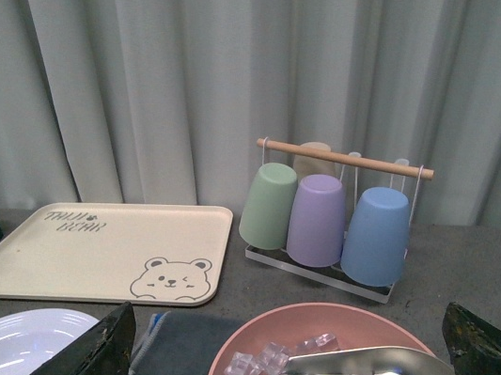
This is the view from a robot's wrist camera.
Give the distance from the end effector fingertips to the scoop at (413, 374).
[A] 16 cm
[B] 39 cm
[C] 25 cm
[D] 60 cm

[C]

Give the distance from the end effector fingertips to the grey cloth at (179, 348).
[A] 36 cm
[B] 11 cm
[C] 20 cm

[A]

